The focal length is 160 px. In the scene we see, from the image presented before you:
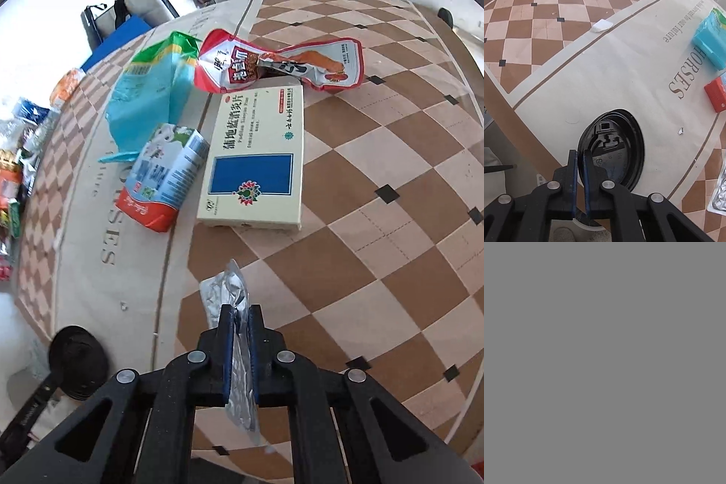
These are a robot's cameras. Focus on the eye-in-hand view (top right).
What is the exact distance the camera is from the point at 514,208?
58 mm

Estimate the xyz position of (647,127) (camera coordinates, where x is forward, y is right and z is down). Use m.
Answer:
(0.194, 0.054, 0.008)

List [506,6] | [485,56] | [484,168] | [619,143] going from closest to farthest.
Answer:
1. [619,143]
2. [485,56]
3. [506,6]
4. [484,168]

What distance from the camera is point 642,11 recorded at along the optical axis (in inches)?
9.48

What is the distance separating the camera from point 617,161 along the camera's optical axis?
0.452 feet

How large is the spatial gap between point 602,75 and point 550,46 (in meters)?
0.088

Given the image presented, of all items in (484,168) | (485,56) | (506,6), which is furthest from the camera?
(484,168)

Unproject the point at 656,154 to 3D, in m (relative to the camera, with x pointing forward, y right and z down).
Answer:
(0.188, 0.066, 0.043)

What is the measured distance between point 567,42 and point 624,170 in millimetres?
183

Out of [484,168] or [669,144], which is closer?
[669,144]

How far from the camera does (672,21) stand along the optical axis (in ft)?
0.816

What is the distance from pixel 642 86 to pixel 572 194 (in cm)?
16.8

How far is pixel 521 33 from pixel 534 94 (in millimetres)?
116

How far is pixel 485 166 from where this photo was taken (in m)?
0.507

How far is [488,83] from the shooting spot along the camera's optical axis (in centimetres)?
17.1

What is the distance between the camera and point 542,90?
0.593ft

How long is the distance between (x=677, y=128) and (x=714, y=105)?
93 mm

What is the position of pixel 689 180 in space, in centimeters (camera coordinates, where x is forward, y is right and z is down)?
(18.8, 12.3, 8.4)

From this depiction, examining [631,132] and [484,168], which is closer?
[631,132]

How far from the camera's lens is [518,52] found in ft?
0.613

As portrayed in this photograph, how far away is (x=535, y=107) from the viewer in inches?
6.90

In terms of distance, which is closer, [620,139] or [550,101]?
[620,139]

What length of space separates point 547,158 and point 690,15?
0.409 metres
